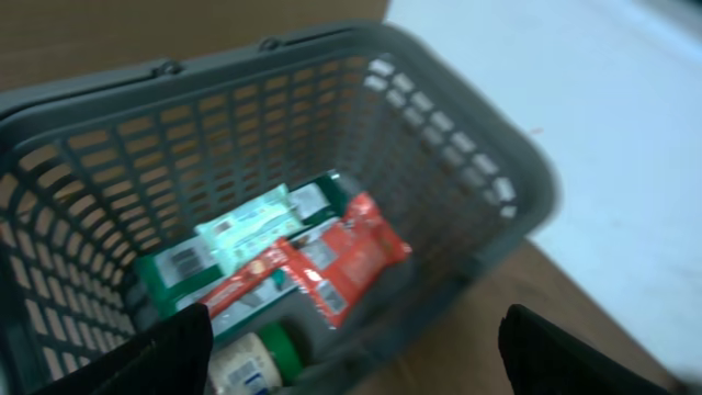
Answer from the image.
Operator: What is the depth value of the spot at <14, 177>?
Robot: 27.1 centimetres
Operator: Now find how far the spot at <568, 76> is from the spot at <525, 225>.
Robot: 28.5 centimetres
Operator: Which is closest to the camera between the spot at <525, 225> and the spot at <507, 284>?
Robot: the spot at <525, 225>
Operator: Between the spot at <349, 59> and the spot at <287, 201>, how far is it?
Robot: 21.6 centimetres
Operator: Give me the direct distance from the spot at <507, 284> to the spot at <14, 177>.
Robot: 62.3 centimetres
